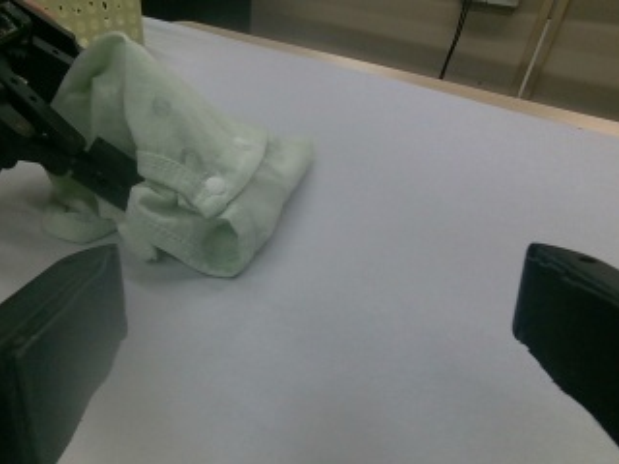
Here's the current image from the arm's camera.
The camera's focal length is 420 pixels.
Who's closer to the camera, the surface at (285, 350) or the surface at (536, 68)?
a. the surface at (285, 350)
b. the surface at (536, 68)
a.
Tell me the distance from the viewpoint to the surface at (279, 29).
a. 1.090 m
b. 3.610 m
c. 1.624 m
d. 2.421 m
c.
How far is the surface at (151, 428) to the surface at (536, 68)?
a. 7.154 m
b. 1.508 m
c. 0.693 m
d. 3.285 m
b.
